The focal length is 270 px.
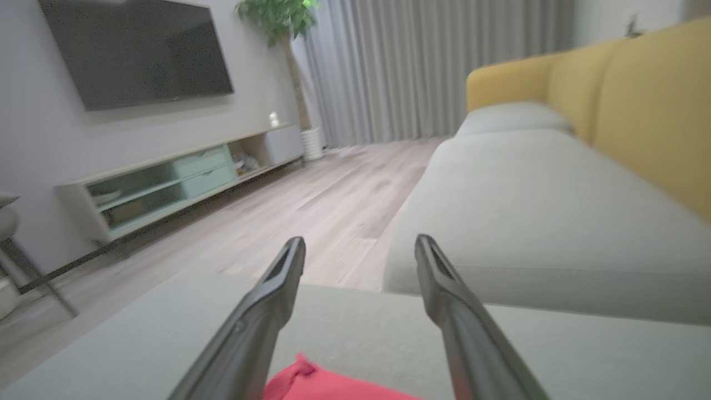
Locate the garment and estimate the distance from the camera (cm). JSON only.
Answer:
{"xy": [311, 380], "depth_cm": 20.2}

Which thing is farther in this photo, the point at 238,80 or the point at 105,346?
the point at 238,80

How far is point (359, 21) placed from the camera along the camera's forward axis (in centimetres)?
317.2

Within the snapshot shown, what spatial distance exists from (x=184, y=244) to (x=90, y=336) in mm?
1413

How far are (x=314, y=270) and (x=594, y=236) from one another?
911 millimetres

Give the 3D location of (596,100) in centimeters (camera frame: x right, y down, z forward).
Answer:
(100.2, -50.4, 110.3)

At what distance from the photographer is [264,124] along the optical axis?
2.942 m

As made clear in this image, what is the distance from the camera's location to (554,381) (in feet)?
0.728

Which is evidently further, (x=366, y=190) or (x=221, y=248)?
(x=366, y=190)

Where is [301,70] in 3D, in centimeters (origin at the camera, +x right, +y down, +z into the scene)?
(-70.4, -192.3, 346.4)

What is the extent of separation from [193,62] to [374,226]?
208.6cm

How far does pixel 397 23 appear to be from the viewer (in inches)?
119.35

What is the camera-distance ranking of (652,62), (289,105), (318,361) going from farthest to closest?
1. (289,105)
2. (652,62)
3. (318,361)

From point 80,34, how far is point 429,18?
117.80 inches

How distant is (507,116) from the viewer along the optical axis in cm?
164.3

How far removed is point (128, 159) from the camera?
1858mm

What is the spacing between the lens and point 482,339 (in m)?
0.065

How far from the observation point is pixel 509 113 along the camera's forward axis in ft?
5.569
